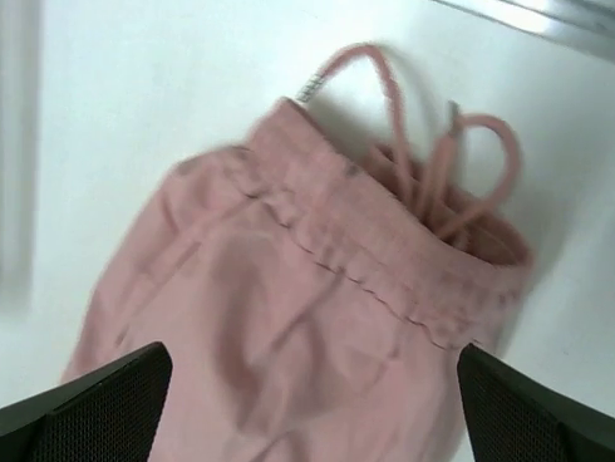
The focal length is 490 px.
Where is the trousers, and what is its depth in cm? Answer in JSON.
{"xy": [283, 367], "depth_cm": 28.1}
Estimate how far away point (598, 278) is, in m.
0.244
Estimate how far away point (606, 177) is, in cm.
22.6
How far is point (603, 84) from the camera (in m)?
0.213
